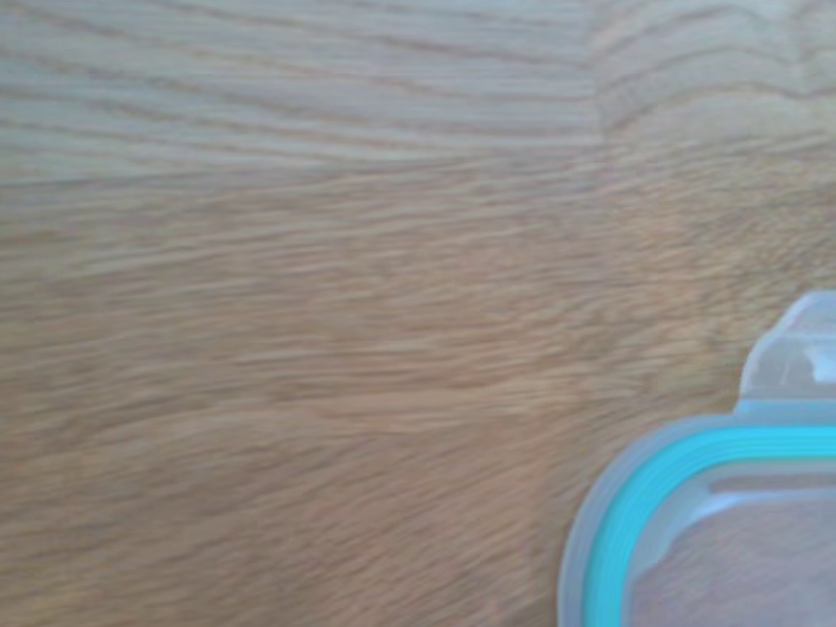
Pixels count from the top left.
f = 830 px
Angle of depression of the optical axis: 71°
